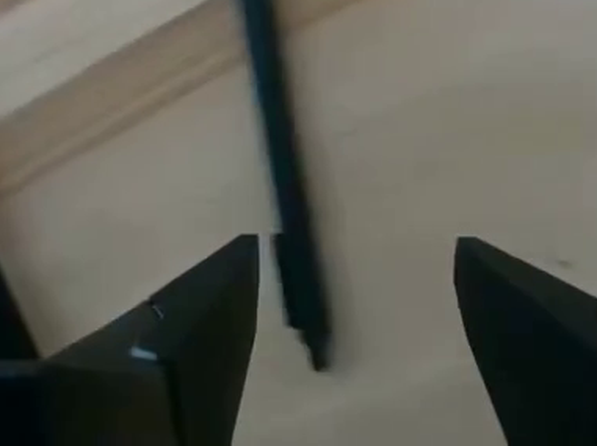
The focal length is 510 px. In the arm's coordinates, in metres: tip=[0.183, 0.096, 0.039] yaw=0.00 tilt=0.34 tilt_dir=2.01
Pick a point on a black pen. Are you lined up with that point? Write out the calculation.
Black pen: pixel (298, 263)
Spot straight below the gripper: (368, 223)
Error right in the picture ~ -0.023 m
Error up in the picture ~ -0.013 m
Picture right, in the arm's axes = (cos(yaw), sin(yaw)) = (cos(0.00), sin(0.00)) = (1.000, 0.000)
Picture up, in the arm's axes = (-sin(yaw), cos(yaw)) = (0.000, 1.000)
Move = error right * picture right + error up * picture up = -0.023 * (1.000, 0.000) + (-0.013) * (0.000, 1.000) = (-0.023, -0.013) m
New position = tip + move = (0.183, 0.096) + (-0.023, -0.013) = (0.160, 0.083) m
Length of the move = sqrt((-0.023)**2 + (-0.013)**2) = 0.026 m
Lined up (within 0.02 m)? 0.026 >= 0.02, so no
